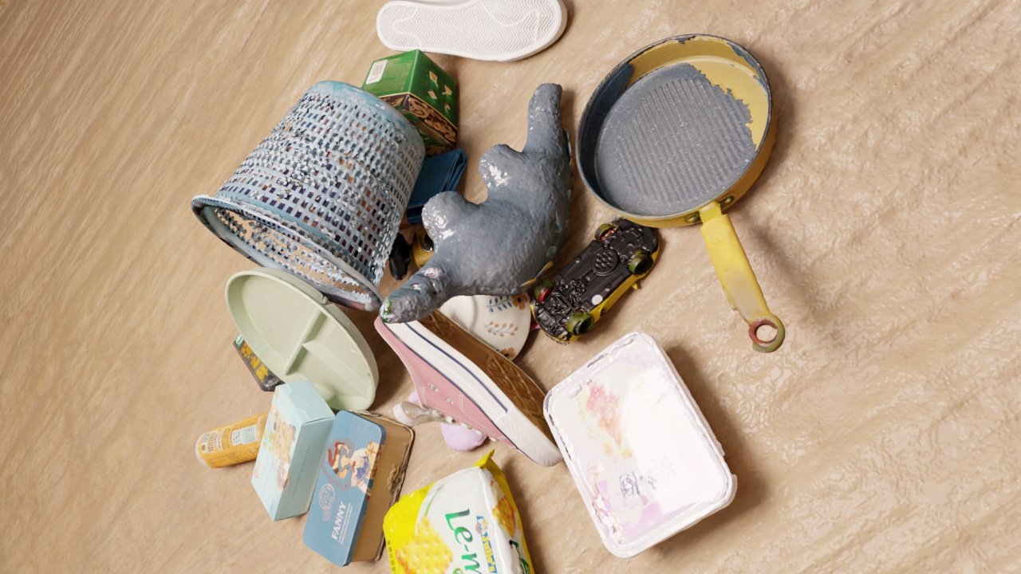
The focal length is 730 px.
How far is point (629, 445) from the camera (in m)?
0.647
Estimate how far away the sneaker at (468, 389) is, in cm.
74.8
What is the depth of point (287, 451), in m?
0.904
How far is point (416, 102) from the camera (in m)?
0.877
